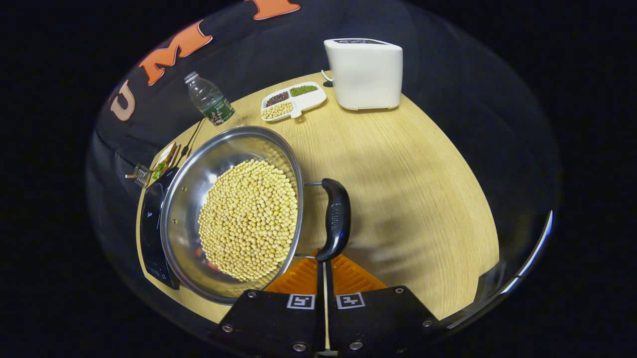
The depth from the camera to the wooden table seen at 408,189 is 0.186 m.
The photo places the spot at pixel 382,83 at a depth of 0.194 m.
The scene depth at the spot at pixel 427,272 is 0.135 m.
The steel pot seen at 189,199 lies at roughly 0.239 m from the camera.
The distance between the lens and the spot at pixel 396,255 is 0.156 m.
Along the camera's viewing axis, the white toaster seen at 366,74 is 0.183 m out.
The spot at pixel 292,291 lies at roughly 0.081 m from the camera.
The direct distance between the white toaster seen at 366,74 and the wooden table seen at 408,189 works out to 0.210 m.
